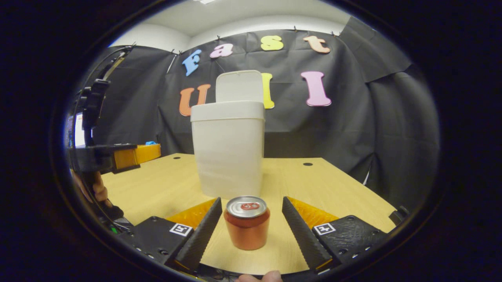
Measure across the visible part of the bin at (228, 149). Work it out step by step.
Real size ≈ 19.1 cm
Opposite edges: (192, 138), (264, 132)
Size in pixels = √((264 − 192)² + (138 − 132)²) = 72 px
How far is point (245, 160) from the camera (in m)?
0.311
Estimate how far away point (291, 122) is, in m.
0.731
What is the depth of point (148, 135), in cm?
88.4
